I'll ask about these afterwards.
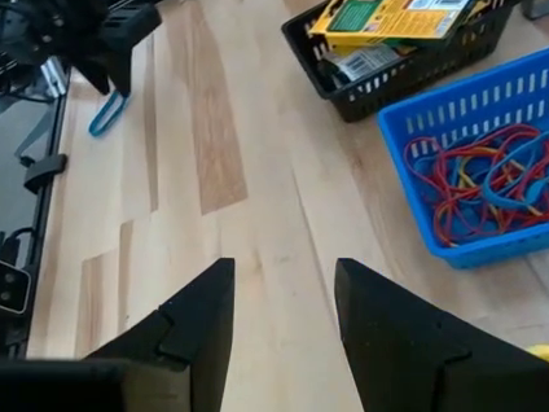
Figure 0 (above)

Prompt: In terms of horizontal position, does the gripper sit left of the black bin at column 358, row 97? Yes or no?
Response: Yes

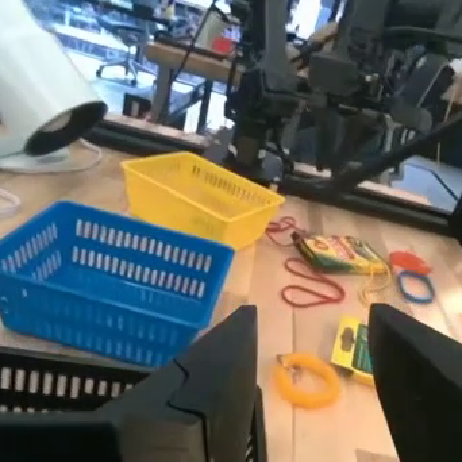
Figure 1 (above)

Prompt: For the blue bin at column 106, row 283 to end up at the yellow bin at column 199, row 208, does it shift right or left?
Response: Right

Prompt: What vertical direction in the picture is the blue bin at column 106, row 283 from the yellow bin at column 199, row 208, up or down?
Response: Down

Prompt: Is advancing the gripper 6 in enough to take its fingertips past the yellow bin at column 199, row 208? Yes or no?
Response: No

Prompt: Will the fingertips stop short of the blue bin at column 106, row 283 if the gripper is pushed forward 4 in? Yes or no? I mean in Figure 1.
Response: Yes

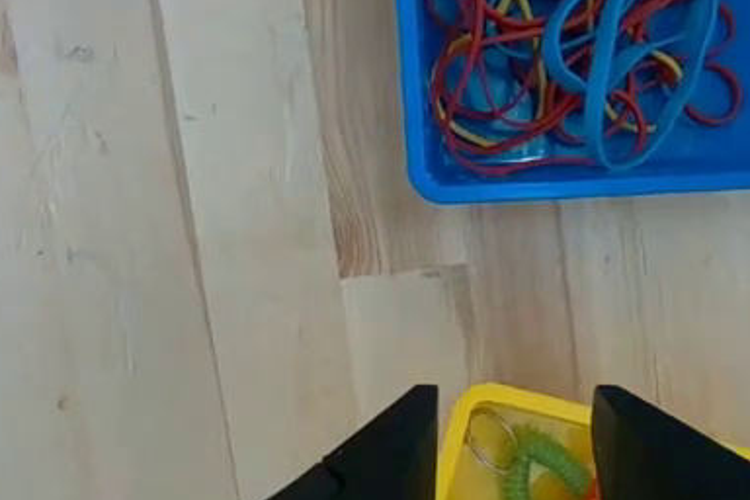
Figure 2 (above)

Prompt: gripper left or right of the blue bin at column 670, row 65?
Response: Left

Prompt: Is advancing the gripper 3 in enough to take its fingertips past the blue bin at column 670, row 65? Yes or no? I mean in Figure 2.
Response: No

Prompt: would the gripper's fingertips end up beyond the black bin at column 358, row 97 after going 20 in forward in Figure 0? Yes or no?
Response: Yes

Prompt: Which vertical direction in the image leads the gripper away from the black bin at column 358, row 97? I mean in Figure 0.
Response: Down

